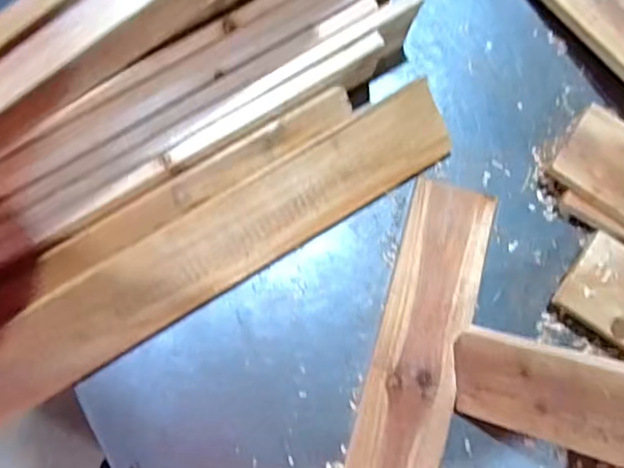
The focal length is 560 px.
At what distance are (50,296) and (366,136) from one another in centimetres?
30.8

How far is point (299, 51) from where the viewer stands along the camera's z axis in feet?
1.58

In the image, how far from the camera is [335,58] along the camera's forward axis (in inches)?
19.28

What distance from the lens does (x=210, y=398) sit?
51.1 cm

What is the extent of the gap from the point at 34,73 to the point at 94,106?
0.460ft

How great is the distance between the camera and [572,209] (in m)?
0.55

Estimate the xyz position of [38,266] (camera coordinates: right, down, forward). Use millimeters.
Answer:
(-228, 27, 455)

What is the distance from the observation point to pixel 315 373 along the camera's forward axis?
516mm

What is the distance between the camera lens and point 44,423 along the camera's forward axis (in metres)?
1.17

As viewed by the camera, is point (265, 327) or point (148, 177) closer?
point (148, 177)

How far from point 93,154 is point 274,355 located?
0.24 meters

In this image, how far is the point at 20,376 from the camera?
0.47 metres

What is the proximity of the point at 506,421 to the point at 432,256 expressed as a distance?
0.507 feet

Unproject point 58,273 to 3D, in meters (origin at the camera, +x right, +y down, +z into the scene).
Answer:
(-0.213, 0.033, 0.460)

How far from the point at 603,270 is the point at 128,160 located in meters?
0.43

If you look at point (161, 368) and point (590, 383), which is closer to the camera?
point (590, 383)

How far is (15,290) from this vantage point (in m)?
0.46

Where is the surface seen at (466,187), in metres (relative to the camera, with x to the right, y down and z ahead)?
(0.150, -0.046, 0.558)

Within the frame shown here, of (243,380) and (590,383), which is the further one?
(243,380)

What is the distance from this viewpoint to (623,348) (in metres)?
0.52

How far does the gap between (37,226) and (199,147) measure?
148mm
